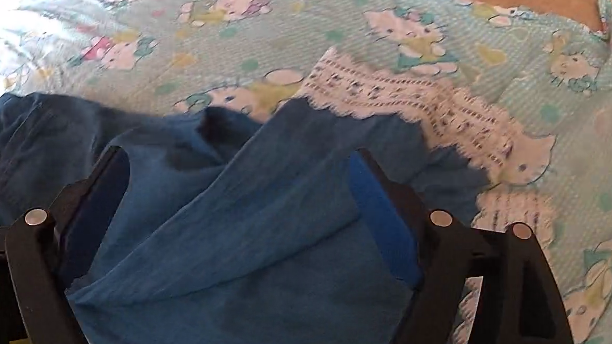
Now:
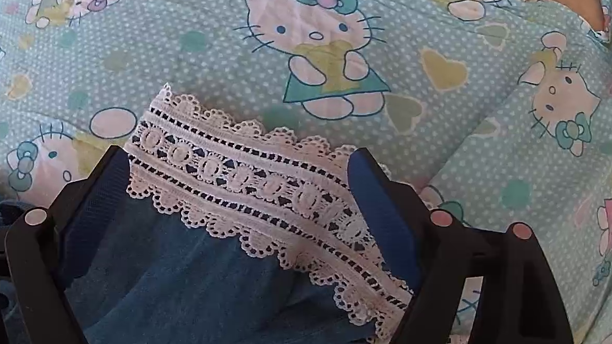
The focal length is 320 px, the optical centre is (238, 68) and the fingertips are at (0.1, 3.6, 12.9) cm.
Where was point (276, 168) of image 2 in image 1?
[407, 87]
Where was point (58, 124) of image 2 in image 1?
[232, 80]
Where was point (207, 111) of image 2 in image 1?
[356, 66]
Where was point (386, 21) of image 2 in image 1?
[452, 28]
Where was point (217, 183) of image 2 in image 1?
[371, 99]
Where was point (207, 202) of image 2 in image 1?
[368, 107]
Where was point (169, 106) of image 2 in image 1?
[335, 59]
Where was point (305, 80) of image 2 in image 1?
[410, 55]
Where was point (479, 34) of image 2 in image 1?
[509, 34]
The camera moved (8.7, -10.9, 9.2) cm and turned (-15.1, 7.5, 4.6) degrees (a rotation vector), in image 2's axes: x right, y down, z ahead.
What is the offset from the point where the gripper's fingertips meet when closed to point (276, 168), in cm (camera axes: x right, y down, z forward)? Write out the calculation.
Match in image 1: (407, 87)
Lens distortion: large, but it has little effect on this depth
Corrected for the turn = (407, 87) rotated by (15.1, -7.5, -4.6) degrees = (357, -9)
Shift in y = -9 − 168 = -177 px
Pixels from centre = -9 − 68 = -77 px
Depth = (focal length × move down − pixels from centre × move ahead) ÷ shift = (320 × (-10.9) − (-77) × 9.2) ÷ (-177) = (-3488 − (-708.4)) ÷ (-177) = -2779.6 ÷ (-177) = 15.7 cm
Right of the camera ≈ 1.9 cm
Down from the camera ≈ 5.1 cm
From the fingertips = (right, down, depth) − fingertips = (1.9, 5.1, 15.7) − (0.1, 3.6, 12.9) = (1.8, 1.5, 2.8) cm
Would the fingertips close on that exact spot? no
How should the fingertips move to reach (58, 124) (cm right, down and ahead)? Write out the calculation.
Match in image 1: (232, 80)
Lens distortion: too large to triangulate
Depth ≈ 21.0 cm
Right of the camera ≈ -13.5 cm
Down from the camera ≈ 4.2 cm
From the fingertips = (right, down, depth) − fingertips = (-13.5, 4.2, 21.0) − (0.1, 3.6, 12.9) = (-13.6, 0.6, 8.1) cm
Would the fingertips close on that exact spot? no
